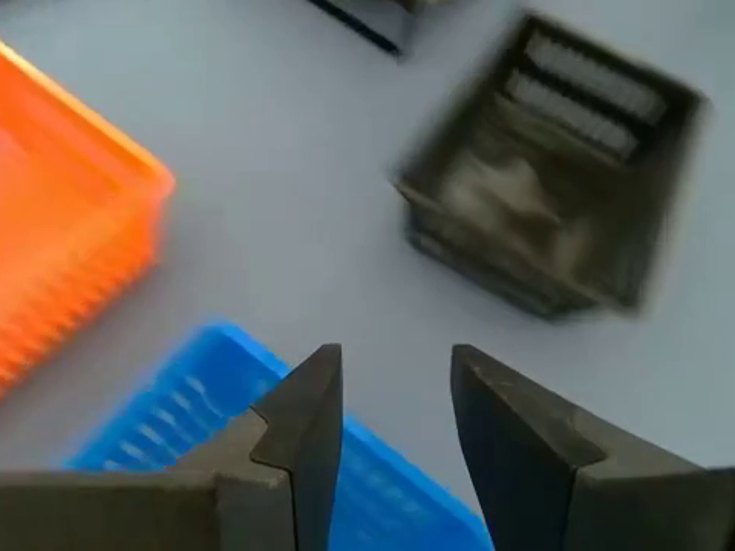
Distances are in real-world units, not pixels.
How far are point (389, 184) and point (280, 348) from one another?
4.38 inches

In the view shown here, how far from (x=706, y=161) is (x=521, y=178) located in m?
0.136

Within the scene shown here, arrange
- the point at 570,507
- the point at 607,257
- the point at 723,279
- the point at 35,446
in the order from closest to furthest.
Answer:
the point at 570,507 < the point at 35,446 < the point at 607,257 < the point at 723,279

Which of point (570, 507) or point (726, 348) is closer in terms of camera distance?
point (570, 507)

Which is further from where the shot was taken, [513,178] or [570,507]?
[513,178]

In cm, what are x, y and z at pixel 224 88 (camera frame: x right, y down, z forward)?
(-8.5, -11.1, 29.1)

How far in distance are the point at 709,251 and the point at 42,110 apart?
35.3cm

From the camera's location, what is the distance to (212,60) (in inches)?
11.80

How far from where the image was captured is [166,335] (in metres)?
0.218

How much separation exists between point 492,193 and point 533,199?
2.4cm

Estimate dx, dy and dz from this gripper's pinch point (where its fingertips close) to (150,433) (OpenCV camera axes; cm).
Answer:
(-7.7, 3.1, 4.8)

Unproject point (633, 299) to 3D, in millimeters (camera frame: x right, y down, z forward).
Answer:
(105, 9, 198)

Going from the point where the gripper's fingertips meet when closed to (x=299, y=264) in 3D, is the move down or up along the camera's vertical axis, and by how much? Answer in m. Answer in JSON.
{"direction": "up", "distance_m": 0.026}

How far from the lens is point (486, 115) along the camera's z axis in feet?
0.982

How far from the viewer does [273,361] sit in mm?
155

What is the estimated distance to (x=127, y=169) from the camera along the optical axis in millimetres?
199

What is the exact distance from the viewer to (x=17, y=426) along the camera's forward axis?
191 millimetres

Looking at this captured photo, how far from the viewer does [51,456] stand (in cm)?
18.7

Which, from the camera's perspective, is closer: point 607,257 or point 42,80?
point 42,80

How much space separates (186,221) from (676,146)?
0.826 ft

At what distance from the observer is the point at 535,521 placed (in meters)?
0.068

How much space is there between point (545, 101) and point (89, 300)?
271 millimetres

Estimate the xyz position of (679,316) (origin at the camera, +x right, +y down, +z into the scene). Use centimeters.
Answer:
(16.4, 2.1, 26.5)

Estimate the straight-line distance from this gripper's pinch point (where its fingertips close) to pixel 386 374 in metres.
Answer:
0.118

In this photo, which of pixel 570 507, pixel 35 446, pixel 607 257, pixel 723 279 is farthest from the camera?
pixel 723 279

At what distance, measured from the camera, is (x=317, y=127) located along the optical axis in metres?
0.288

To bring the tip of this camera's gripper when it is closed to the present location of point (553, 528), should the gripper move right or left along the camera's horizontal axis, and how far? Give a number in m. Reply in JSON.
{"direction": "right", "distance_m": 0.017}
